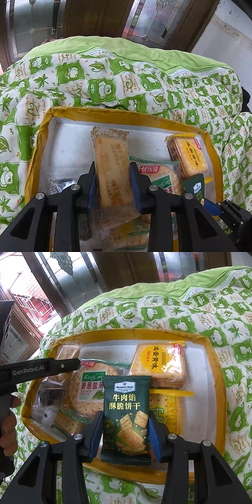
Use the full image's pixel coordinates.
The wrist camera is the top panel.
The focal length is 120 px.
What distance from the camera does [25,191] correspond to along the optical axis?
0.06 metres

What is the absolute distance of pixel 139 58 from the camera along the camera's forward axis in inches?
12.62

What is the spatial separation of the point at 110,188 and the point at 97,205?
21 millimetres

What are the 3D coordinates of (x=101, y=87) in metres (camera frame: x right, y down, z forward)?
(-0.035, -0.057, 0.164)

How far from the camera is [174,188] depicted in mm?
130

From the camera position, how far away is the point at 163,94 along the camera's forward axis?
0.19 metres

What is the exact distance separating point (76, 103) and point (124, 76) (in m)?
0.09

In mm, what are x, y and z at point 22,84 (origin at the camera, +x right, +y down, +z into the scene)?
(-169, -73, 133)

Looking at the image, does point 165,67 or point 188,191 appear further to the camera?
point 165,67

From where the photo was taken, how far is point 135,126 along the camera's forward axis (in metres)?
0.17

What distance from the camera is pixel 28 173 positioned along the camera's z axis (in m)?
0.07

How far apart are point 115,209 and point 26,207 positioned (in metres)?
0.07

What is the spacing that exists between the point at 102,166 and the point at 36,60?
0.689 ft

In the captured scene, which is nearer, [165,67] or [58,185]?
[58,185]

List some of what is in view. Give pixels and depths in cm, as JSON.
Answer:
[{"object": "tan cracker packet", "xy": [113, 167], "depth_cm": 9.9}]

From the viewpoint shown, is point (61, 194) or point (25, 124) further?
point (25, 124)

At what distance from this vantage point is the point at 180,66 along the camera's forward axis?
332mm

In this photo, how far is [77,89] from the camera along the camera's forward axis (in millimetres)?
161
